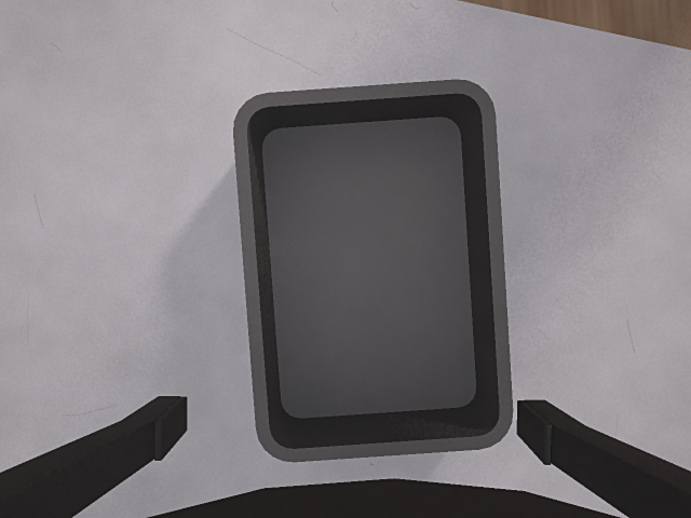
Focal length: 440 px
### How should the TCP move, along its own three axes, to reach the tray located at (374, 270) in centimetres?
0.9 centimetres to the right, then 4.1 centimetres up, then 3.7 centimetres forward.

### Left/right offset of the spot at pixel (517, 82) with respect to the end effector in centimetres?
6.4 centimetres to the right.

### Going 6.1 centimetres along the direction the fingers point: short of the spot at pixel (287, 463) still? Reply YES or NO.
NO.

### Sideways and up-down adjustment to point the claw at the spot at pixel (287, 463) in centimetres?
2.5 centimetres to the left, then 3.5 centimetres down.

